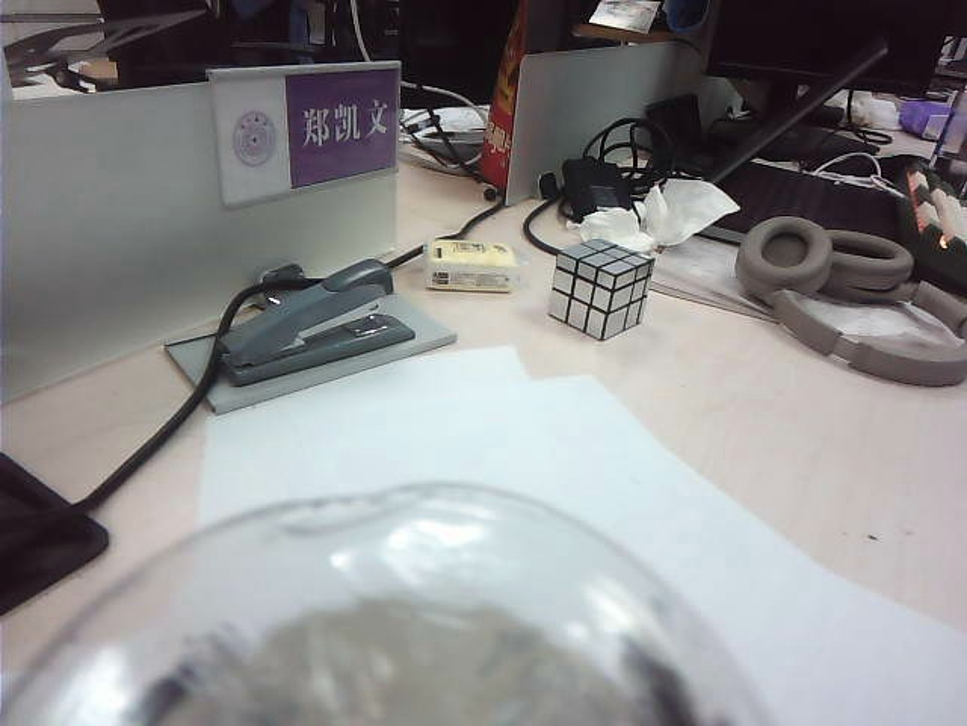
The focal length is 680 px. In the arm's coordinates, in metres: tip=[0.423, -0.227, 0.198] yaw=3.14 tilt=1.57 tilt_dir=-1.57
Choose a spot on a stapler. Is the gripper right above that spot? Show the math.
Stapler: at (330, 321)
Going straight down, the gripper lands: below the image
Error right in the image ≈ -0.104 m
Error up in the image ≈ 0.352 m
Image right, in the arm's axes = (cos(yaw), sin(yaw)) = (cos(3.14), sin(3.14)) = (-1.000, 0.002)
Image up, in the arm's axes = (-sin(yaw), cos(yaw)) = (-0.002, -1.000)
Move = error right · image right + error up · image up = -0.104 · (-1.000, 0.002) + 0.352 · (-0.002, -1.000) = (0.103, -0.352) m
New position = tip + move = (0.423, -0.227) + (0.103, -0.352) = (0.526, -0.579) m
Distance to move = √(0.103² + (-0.352)²) = 0.367 m
Lined up (within 0.02 m)? 0.367 ≥ 0.02, so no
